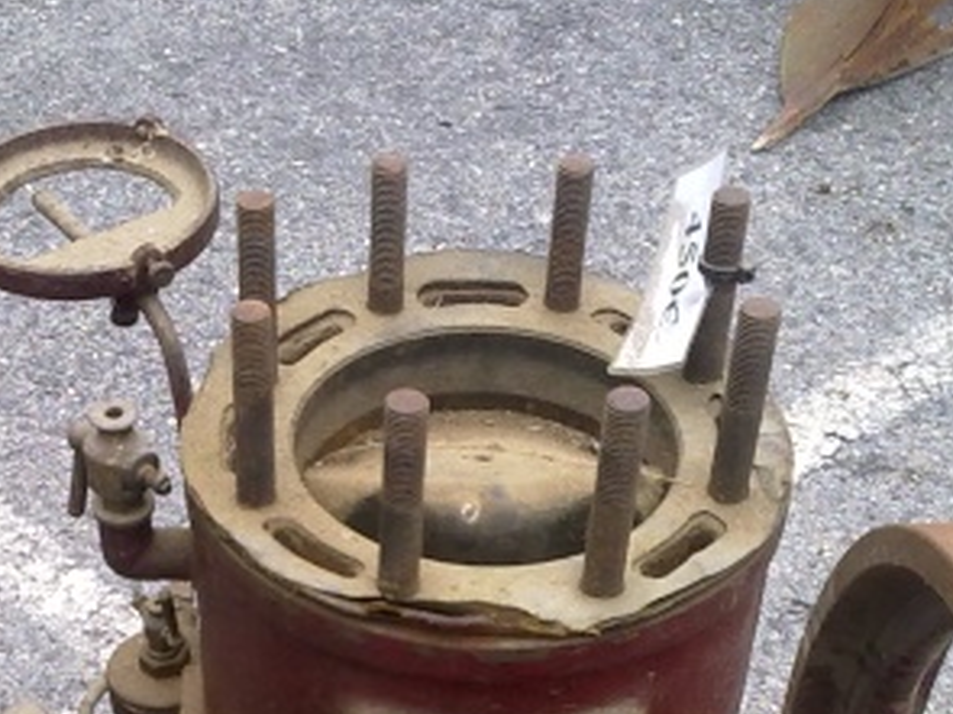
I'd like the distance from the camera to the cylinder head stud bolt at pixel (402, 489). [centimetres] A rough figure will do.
around 121 centimetres
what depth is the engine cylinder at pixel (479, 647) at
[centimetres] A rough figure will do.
around 125 centimetres
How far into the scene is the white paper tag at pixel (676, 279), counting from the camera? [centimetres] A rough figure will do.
around 130 centimetres
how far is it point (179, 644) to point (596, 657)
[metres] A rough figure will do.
around 0.31 metres
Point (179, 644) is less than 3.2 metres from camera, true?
yes
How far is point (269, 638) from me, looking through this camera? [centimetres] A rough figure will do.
around 130 centimetres
